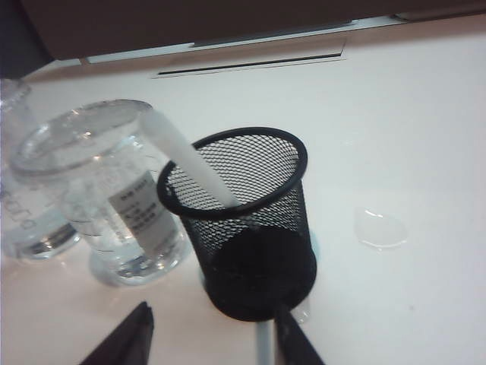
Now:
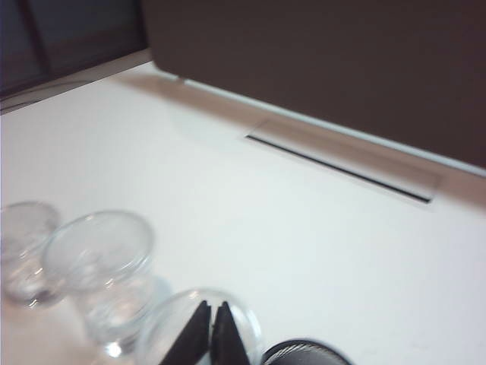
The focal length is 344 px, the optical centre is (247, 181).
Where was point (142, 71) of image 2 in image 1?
[46, 68]
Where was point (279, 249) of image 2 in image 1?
[204, 128]
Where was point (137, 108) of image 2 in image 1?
[42, 93]
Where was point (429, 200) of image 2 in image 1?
[340, 54]
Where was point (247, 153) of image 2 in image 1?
[161, 84]
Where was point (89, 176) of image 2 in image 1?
out of view
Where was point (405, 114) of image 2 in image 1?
out of view
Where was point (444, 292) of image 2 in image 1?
[367, 99]
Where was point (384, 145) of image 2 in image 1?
[290, 37]
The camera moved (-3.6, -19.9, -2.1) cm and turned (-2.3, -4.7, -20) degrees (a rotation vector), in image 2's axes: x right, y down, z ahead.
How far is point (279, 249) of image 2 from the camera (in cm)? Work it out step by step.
Same point in image 1: (204, 128)
Lens distortion: small
With the camera's turn undone = (204, 128) rotated by (2.3, 4.7, 20) degrees = (255, 108)
Shift in y = 108 − 249 = -141 px
Pixels from centre = 108 − 181 = -73 px
Depth = (focal length × move down − pixels from centre × move ahead) ÷ shift = (344 × (-19.9) − (-73) × (-2.1)) ÷ (-141) = (-6845.6 − 153.3) ÷ (-141) = -6998.9 ÷ (-141) = 49.6 cm
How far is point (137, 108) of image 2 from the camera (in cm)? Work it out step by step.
Same point in image 1: (42, 93)
Lens distortion: small
With the camera's turn undone = (42, 93) rotated by (2.3, 4.7, 20) degrees = (118, 23)
Shift in y = 23 − 108 = -85 px
Pixels from centre = 23 − 181 = -158 px
Depth = (focal length × move down − pixels from centre × move ahead) ÷ shift = (344 × (-19.9) − (-158) × (-2.1)) ÷ (-85) = (-6845.6 − 331.8) ÷ (-85) = -7177.4 ÷ (-85) = 84.4 cm
